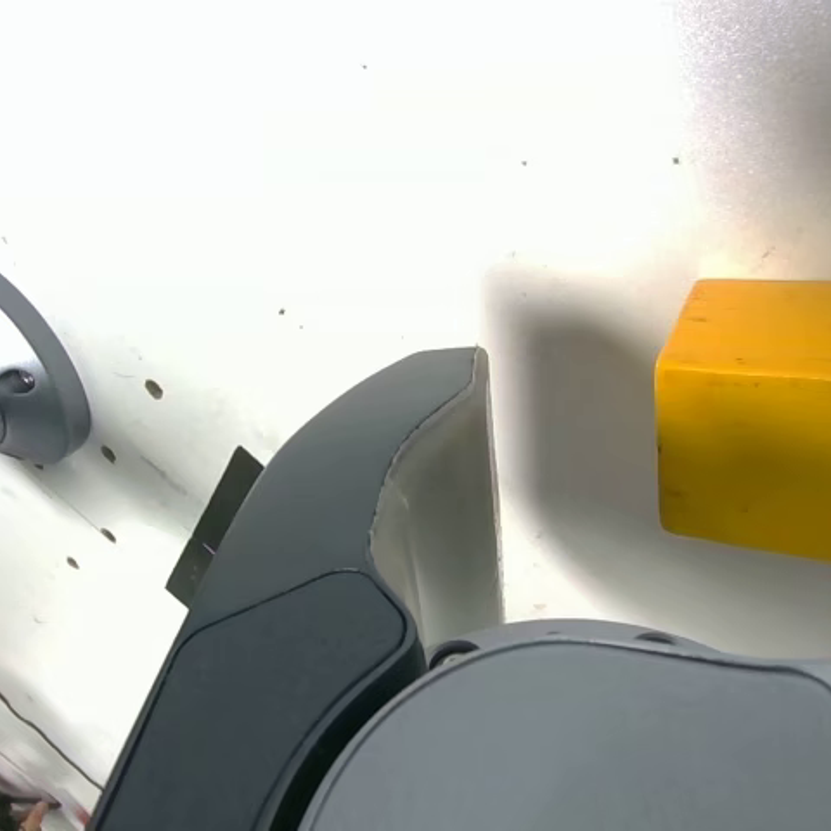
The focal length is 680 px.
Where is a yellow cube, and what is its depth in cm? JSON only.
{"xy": [783, 380], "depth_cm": 11.1}
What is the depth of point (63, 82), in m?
0.200
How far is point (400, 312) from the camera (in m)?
0.190
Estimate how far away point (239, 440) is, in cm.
25.7
